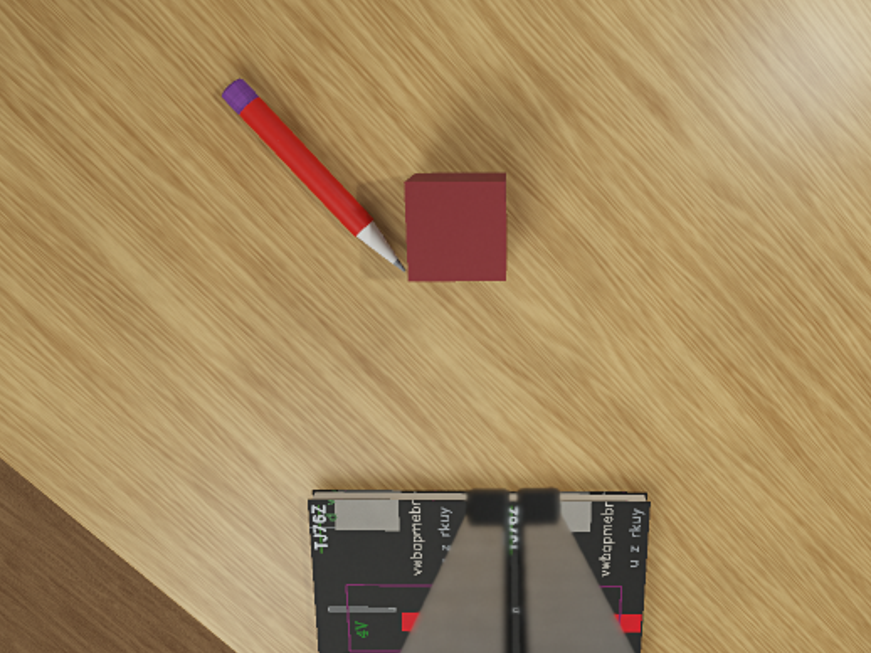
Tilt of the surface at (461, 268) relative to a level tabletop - 0°
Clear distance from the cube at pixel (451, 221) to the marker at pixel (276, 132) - 0.7 cm
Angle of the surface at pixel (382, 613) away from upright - 90°
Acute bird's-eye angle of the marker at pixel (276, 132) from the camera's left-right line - 47°
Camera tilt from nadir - 16°
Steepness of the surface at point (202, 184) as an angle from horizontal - 0°
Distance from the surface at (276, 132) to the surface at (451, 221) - 11.1 cm
